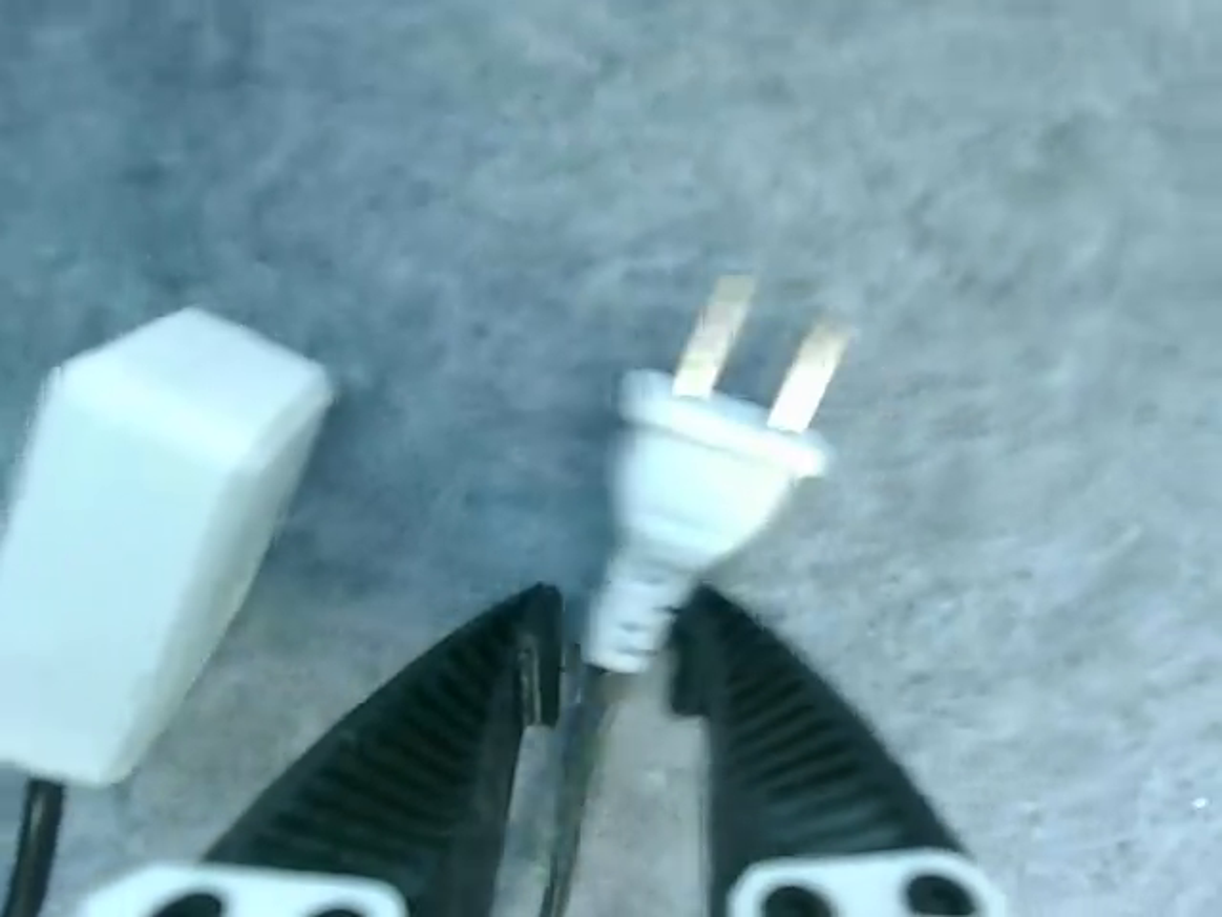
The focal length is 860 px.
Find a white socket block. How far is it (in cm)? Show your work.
Location: (153, 535)
Endpoints: (19, 767), (222, 320)
Apparent size = √((222 - 19)² + (767 - 320)²) = 491 px
Actual size ≈ 5.3 cm
Depth = focal length × actual size / apparent size = 860 × 5.3 / 491 = 9.3 cm
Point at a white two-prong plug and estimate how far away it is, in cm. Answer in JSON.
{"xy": [716, 449], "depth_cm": 9.7}
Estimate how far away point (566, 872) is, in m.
0.134
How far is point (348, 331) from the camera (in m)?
0.106
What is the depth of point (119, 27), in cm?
9.6
